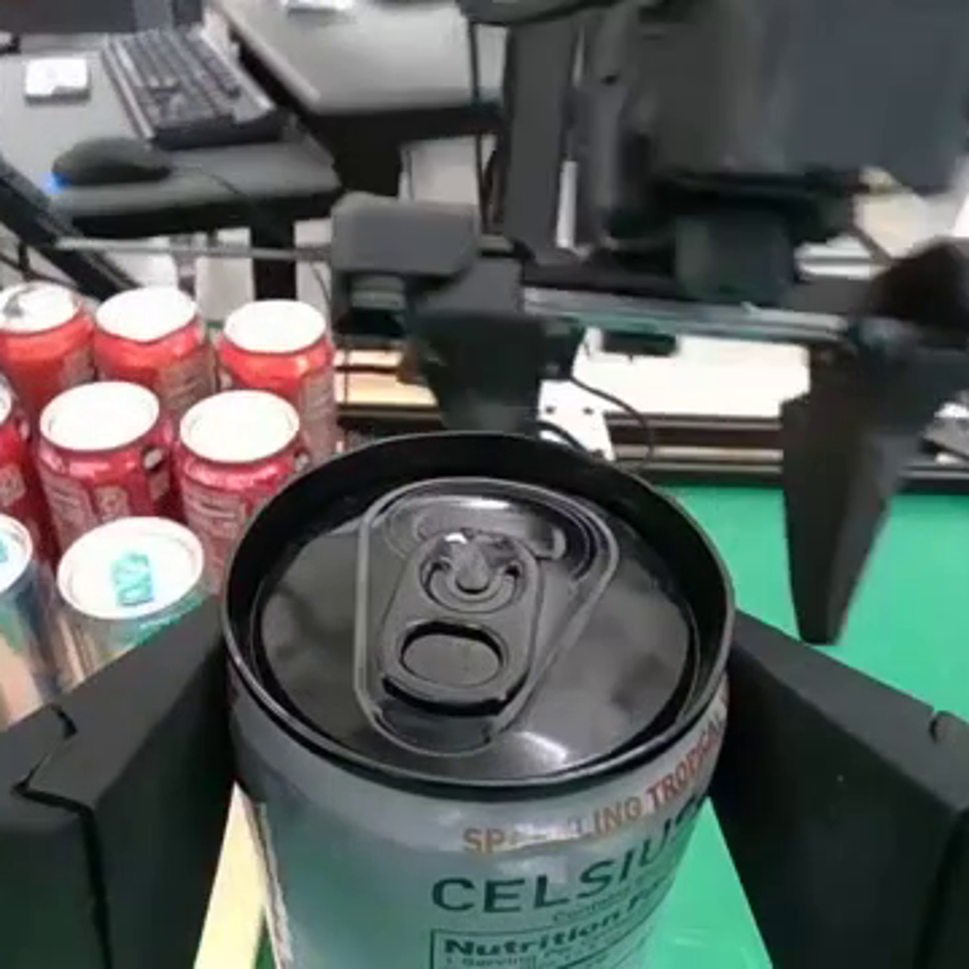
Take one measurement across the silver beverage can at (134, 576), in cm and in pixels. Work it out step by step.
True size: about 5.2 cm
Edge pixels: (68, 614), (197, 540)
Size in pixels = sqrt((197 - 68)^2 + (614 - 540)^2) = 149 px
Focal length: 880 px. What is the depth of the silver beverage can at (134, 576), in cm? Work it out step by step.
Distance from the camera = focal length * true size / size in pixels = 880 * 5.2 / 149 = 30.7 cm
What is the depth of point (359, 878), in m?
0.079
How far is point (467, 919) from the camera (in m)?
0.078
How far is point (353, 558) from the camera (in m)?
0.098
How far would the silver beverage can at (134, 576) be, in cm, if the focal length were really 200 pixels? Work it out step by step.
Distance from the camera = focal length * true size / size in pixels = 200 * 5.2 / 149 = 7.0 cm
